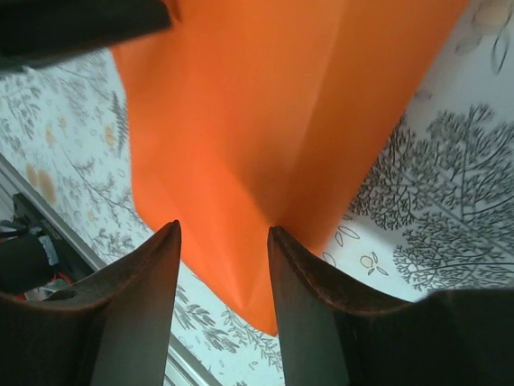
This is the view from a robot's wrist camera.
the leaf seen at 466,44 horizontal side vs hand: right
the leaf seen at 466,44 forward distance from tips along the gripper's axis: 26 mm
